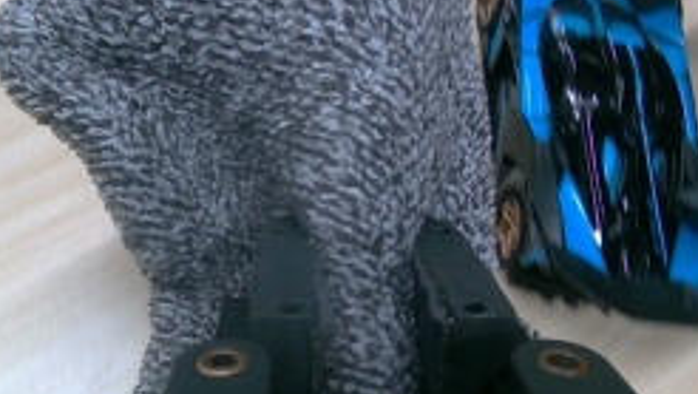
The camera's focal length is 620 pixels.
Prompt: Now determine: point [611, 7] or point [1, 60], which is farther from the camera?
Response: point [611, 7]

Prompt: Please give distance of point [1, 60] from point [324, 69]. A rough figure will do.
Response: 2 in

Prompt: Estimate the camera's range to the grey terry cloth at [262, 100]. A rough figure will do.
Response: 4 in

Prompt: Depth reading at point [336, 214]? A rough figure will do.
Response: 3 in

